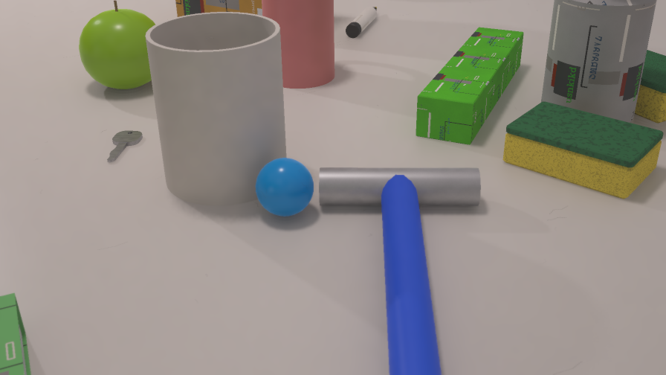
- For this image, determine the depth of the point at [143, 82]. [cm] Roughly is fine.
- roughly 71 centimeters
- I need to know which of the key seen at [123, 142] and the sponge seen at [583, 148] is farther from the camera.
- the key
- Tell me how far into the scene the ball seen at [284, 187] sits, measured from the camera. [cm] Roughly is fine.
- roughly 49 centimeters
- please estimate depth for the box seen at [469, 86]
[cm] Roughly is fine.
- roughly 62 centimeters
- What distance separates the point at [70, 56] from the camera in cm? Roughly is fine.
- roughly 81 centimeters
